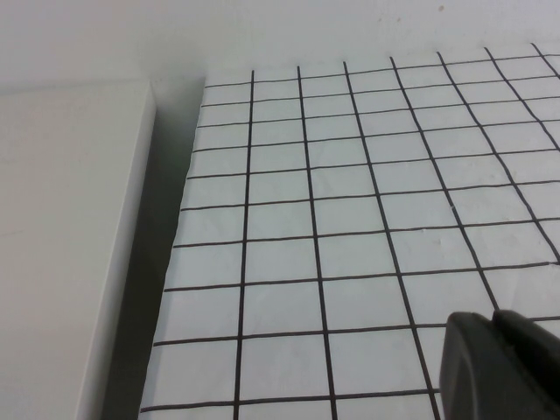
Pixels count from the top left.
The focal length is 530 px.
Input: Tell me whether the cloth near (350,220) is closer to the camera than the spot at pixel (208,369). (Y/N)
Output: N
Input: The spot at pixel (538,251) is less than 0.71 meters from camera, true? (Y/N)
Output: Y
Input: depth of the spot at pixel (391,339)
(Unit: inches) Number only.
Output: 11.7
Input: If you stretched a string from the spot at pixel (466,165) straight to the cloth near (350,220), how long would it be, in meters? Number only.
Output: 0.111
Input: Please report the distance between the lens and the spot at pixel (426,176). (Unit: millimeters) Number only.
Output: 410
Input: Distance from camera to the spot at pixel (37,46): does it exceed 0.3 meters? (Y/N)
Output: Y
